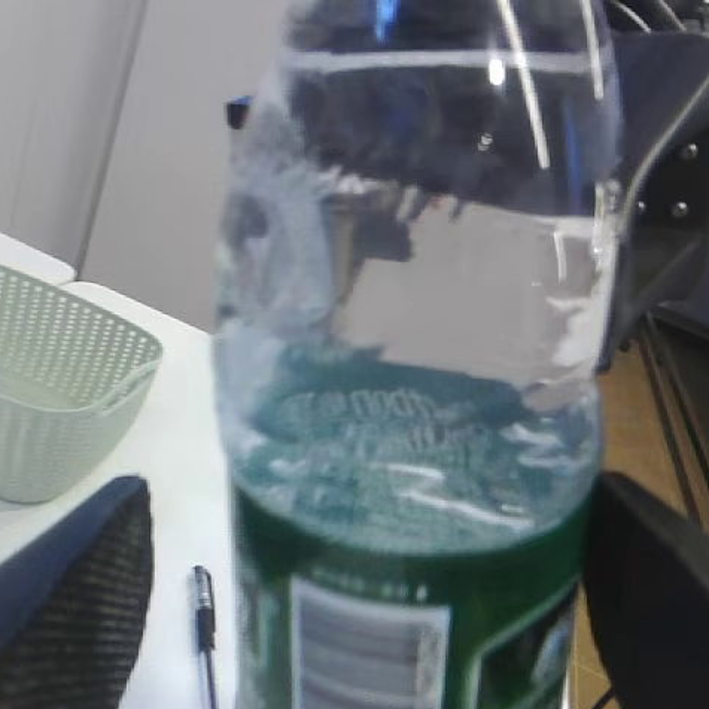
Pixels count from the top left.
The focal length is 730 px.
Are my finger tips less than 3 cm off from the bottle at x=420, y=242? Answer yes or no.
No
